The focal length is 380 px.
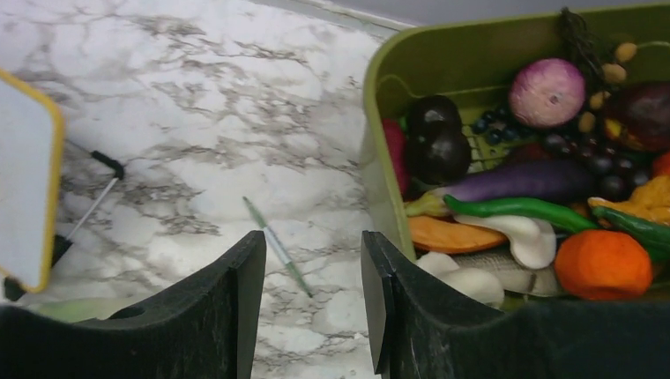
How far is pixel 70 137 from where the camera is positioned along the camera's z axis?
45.1cm

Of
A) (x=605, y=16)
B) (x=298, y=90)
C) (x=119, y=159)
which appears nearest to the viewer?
(x=605, y=16)

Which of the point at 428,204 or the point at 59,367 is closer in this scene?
the point at 59,367

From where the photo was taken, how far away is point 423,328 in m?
0.063

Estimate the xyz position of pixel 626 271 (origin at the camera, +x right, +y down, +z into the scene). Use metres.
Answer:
(0.245, 0.069, 0.320)

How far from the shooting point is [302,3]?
0.546 metres

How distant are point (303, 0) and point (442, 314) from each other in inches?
22.26

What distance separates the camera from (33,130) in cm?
29.6

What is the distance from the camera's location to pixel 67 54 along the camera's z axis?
48.6 cm

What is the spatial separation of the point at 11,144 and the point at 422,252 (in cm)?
38.1

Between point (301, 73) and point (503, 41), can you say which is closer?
point (503, 41)

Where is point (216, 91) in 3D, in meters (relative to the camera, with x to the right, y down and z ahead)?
(-0.152, -0.126, 0.488)

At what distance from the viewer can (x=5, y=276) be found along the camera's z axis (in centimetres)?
36.6

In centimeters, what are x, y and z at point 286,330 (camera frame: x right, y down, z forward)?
(-5.3, 15.1, 40.7)

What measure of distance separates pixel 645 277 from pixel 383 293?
0.334 meters

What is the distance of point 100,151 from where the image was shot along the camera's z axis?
0.449 meters

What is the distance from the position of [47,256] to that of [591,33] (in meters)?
0.566

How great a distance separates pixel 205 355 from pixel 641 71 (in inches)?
21.17

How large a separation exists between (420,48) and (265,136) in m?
0.214

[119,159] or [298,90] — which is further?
[298,90]

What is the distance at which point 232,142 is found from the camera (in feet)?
1.534

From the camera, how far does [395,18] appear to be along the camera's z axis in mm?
553

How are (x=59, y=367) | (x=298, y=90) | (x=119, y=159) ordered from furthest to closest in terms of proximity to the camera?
1. (x=298, y=90)
2. (x=119, y=159)
3. (x=59, y=367)
